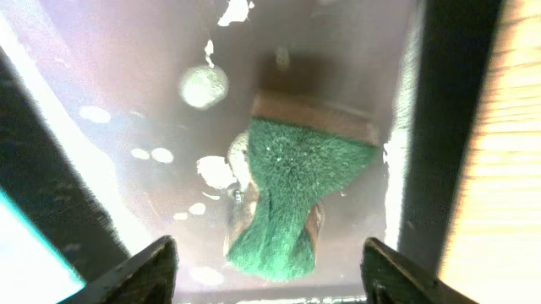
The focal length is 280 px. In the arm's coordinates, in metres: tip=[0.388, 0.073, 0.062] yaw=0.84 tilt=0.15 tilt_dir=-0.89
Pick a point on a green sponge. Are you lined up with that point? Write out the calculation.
Green sponge: pixel (307, 160)
Going straight down, the gripper lands at: (270, 186)
Gap right in the image ≈ 0.016 m
Gap up in the image ≈ 0.013 m
Image right, in the arm's axes = (cos(yaw), sin(yaw)) = (cos(0.84), sin(0.84)) = (0.667, 0.745)
Image up, in the arm's axes = (-sin(yaw), cos(yaw)) = (-0.745, 0.667)
Move = gap right * image right + gap up * image up = 0.016 * (0.667, 0.745) + 0.013 * (-0.745, 0.667) = (0.001, 0.021) m
Goal = tip + move = (0.388, 0.073) + (0.001, 0.021) = (0.389, 0.094) m
Length of the move = sqrt(0.001^2 + 0.021^2) = 0.021 m
Lined up (within 0.02 m)? 0.021 >= 0.02, so no
